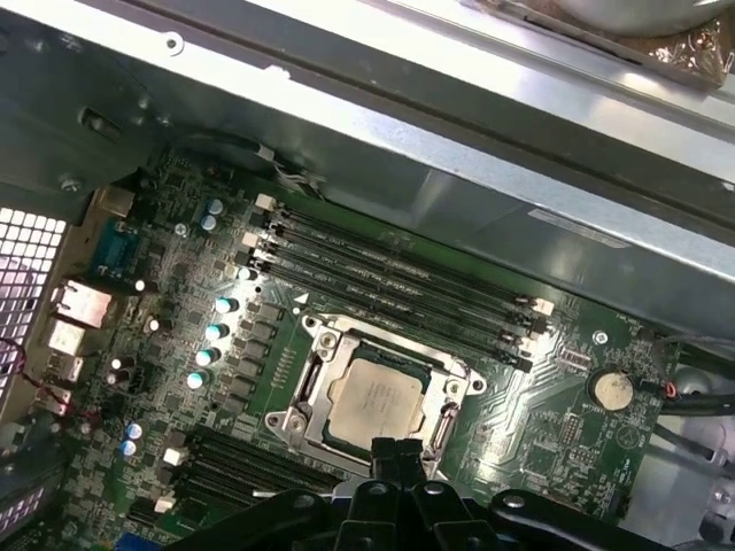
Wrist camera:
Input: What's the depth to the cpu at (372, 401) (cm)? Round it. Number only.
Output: 23
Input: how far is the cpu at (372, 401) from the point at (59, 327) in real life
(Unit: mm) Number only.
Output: 155
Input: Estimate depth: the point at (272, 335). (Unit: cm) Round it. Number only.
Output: 24
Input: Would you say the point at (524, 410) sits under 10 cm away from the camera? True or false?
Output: false
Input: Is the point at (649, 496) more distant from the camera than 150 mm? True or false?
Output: true
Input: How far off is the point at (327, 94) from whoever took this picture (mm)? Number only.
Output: 93
